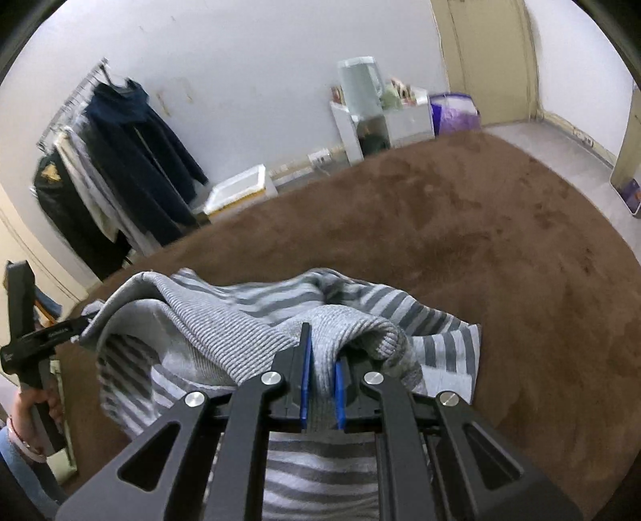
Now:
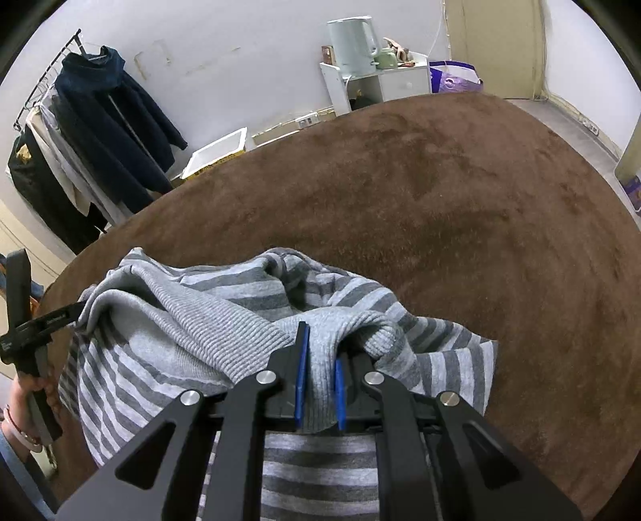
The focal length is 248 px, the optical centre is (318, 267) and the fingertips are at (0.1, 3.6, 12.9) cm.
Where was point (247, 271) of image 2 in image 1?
[295, 286]
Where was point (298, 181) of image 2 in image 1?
[327, 218]
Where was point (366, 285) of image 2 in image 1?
[383, 289]
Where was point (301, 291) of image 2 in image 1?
[338, 299]
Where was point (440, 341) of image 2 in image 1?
[439, 325]
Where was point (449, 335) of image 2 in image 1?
[444, 321]
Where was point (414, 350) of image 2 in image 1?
[419, 331]
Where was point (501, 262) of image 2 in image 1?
[482, 271]
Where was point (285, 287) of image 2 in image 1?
[325, 297]
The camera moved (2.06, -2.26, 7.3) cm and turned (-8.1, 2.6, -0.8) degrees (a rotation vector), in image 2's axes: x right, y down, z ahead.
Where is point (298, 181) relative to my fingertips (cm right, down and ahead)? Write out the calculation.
Same point in image 1: (327, 218)
Lens distortion: small
Corrected for the turn = (327, 218) rotated by (8.1, -2.6, 0.8) degrees = (317, 180)
Parallax in x = 317 - 298 = 19 px
Pixels from centre = 317 - 318 = -1 px
Depth = (focal length * move right - pixels from centre * move ahead) / parallax = (248 * 2.06 - (-1) * 7.3) / 19 = (510.88 - (-7.3)) / 19 = 518.18 / 19 = 27.3 cm
Right of the camera ~ -2.4 cm
Down from the camera ~ -9.9 cm
Offset = (right, down, depth) - fingertips = (-2.4, -9.9, 27.3) - (0.1, 3.6, 12.9) = (-2.5, -13.5, 14.4) cm
Between the fingers? no
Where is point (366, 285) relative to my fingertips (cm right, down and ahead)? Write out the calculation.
Same point in image 1: (383, 289)
Lens distortion: small
Corrected for the turn = (383, 289) rotated by (8.1, -2.6, 0.8) degrees = (371, 255)
Parallax in y = 255 - 285 = -30 px
Pixels from centre = 255 - 267 = -12 px
Depth = (focal length * move down - pixels from centre * move ahead) / parallax = (248 * (-2.26) - (-12) * 7.3) / (-30) = (-560.48 - (-87.6)) / (-30) = -472.88 / (-30) = 15.8 cm
Right of the camera = (x - centre x) * depth / focal length = (366 - 318) * 15.8 / 248 = 3.1 cm
Down from the camera = (y - centre y) * depth / focal length = (285 - 267) * 15.8 / 248 = 1.1 cm
Offset = (right, down, depth) - fingertips = (3.1, 1.1, 15.8) - (0.1, 3.6, 12.9) = (3.0, -2.5, 2.9) cm
Between the fingers? no
